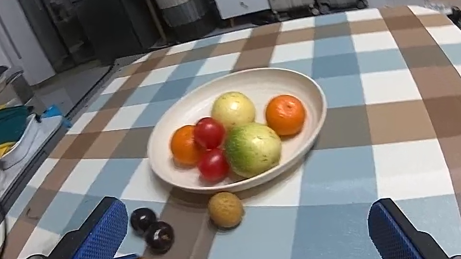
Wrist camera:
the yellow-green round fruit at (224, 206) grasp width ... 2.8 centimetres
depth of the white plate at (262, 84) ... 37.7 centimetres
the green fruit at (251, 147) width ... 4.7 centimetres
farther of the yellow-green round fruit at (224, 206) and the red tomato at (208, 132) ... The red tomato
